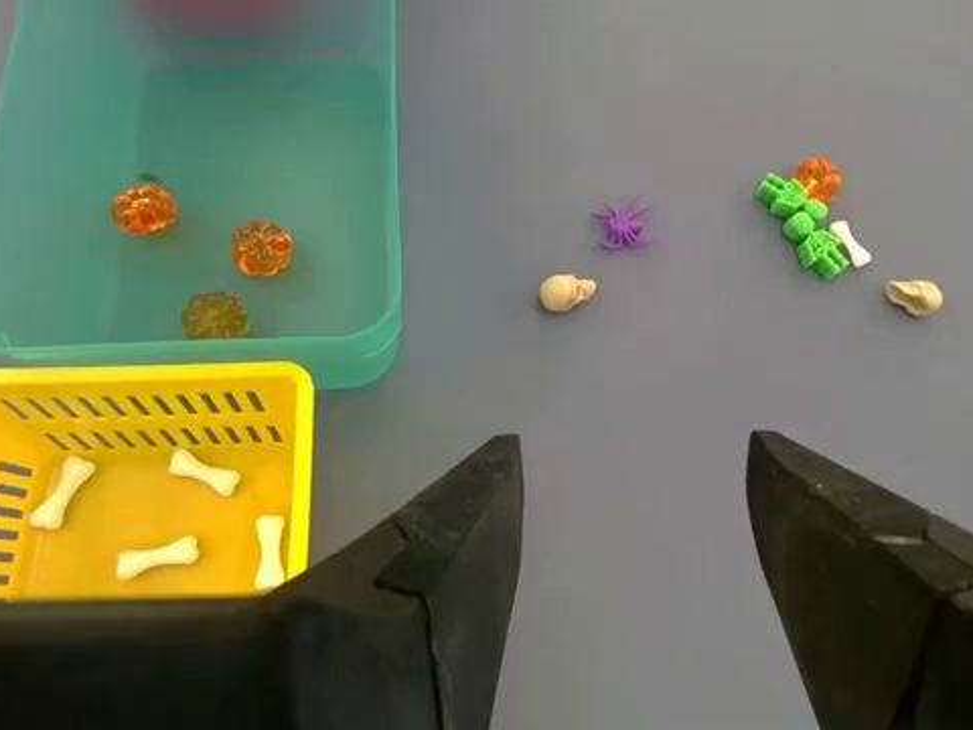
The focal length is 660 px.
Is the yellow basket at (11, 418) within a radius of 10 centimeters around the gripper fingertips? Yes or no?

no

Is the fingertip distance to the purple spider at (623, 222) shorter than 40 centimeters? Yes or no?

yes

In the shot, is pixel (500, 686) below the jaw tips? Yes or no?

yes

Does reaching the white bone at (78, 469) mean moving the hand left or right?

left

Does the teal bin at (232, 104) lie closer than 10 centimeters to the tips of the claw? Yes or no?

no

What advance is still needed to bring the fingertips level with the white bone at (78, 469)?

10.6 centimeters

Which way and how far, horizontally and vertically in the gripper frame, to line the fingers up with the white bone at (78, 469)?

left: 18.3 centimeters; down: 5.9 centimeters

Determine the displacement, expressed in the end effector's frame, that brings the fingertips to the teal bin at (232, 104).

left: 16.6 centimeters; up: 6.3 centimeters; forward: 22.9 centimeters

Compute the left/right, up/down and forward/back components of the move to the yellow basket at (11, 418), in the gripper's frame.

left: 18.7 centimeters; down: 3.2 centimeters; forward: 9.1 centimeters

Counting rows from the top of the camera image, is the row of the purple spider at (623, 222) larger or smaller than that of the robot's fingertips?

smaller

